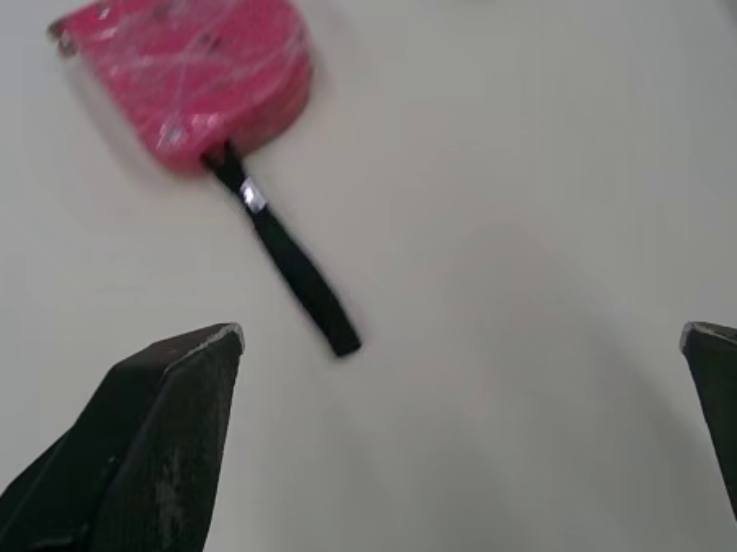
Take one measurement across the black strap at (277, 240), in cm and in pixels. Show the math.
Real size ~ 6.7 cm
Opposite edges: (215, 149), (353, 351)
Size in the image = sqrt((353 - 215)**2 + (351 - 149)**2) = 245 px
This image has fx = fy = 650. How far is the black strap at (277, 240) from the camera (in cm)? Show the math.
Distance from the camera = focal length * real size / size in the image = 650 * 6.7 / 245 = 17.8 cm
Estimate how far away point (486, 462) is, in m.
0.15
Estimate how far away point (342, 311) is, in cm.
16.8
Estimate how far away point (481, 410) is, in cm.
15.9
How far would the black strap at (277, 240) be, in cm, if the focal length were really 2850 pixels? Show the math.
Distance from the camera = focal length * real size / size in the image = 2850 * 6.7 / 245 = 77.9 cm
